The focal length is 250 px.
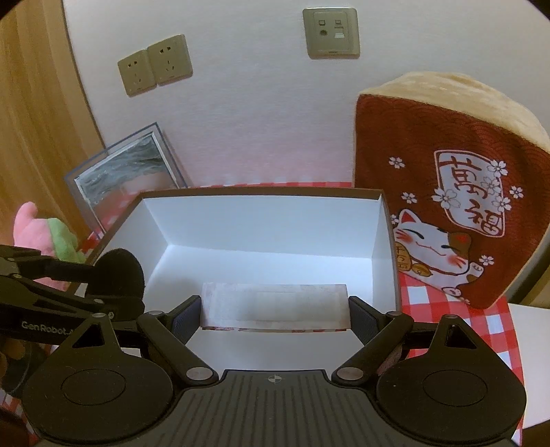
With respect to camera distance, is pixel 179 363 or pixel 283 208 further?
pixel 283 208

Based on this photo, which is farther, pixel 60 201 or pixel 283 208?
pixel 60 201

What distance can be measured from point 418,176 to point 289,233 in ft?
0.590

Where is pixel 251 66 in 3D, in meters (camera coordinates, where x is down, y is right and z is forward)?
(-0.294, -0.039, 0.372)

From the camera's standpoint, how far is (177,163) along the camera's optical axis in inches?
21.05

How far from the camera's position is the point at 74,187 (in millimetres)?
377

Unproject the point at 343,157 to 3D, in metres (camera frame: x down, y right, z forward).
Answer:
(-0.152, 0.132, 0.460)

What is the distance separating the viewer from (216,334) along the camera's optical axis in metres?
0.299

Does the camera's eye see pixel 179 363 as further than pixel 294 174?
No

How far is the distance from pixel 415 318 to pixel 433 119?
22.5cm

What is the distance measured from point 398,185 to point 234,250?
255 millimetres

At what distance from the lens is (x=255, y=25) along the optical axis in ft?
1.039

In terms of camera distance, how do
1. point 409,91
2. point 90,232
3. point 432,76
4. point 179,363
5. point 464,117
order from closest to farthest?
point 179,363 < point 464,117 < point 409,91 < point 432,76 < point 90,232

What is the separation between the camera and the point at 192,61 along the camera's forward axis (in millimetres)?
374

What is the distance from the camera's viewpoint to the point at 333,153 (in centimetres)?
45.9

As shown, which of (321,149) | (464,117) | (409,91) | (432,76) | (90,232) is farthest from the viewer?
(90,232)

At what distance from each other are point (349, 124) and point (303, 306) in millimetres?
389

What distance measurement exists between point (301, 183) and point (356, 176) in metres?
0.239

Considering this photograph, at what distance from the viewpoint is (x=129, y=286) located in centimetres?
18.8

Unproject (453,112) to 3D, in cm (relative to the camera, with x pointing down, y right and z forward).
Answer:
(-10.7, 15.3, 16.0)

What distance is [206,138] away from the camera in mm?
486

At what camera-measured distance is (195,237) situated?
0.394 m

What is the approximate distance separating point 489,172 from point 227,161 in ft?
1.533
